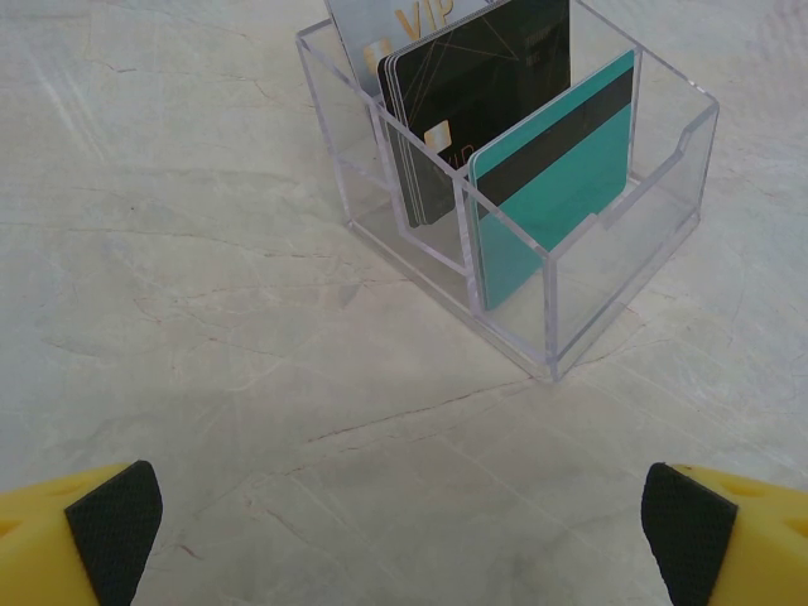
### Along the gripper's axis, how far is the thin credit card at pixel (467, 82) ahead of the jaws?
0.100 m.

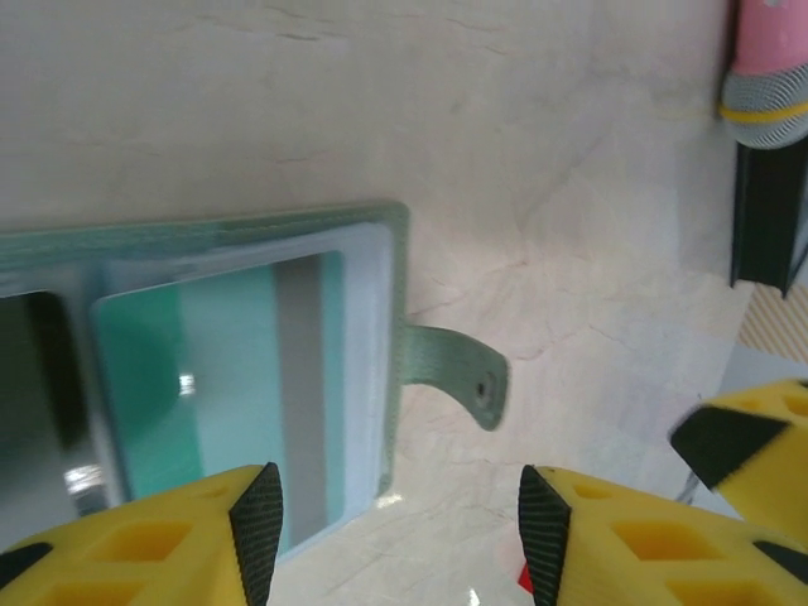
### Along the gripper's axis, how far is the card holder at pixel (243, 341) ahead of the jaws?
0.030 m.

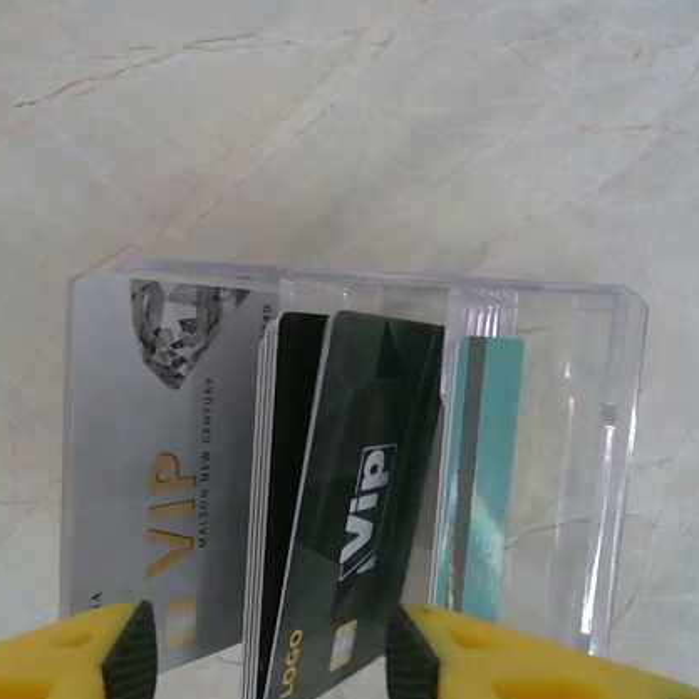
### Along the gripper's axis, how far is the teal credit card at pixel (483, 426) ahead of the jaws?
0.058 m.

